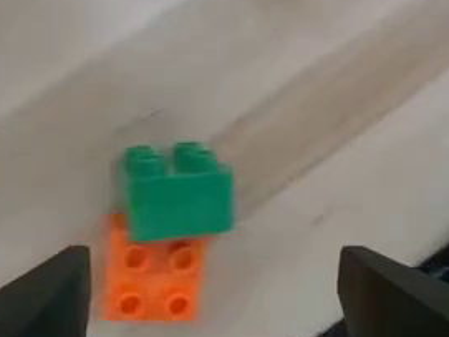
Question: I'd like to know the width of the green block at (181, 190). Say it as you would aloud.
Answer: three centimetres

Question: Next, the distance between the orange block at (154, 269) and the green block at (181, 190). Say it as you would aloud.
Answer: three centimetres

